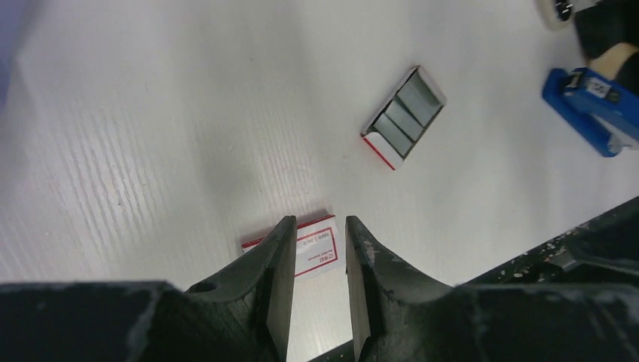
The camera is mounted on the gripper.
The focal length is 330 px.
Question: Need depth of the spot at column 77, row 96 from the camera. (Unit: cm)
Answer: 17.1 cm

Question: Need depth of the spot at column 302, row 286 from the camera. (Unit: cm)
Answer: 24.3 cm

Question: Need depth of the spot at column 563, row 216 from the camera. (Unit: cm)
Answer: 36.2 cm

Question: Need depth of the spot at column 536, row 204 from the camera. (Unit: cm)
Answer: 34.0 cm

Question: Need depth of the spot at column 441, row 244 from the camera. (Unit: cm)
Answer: 29.3 cm

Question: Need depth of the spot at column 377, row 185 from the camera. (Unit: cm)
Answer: 25.5 cm

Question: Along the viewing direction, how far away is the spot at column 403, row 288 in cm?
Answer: 7.1 cm

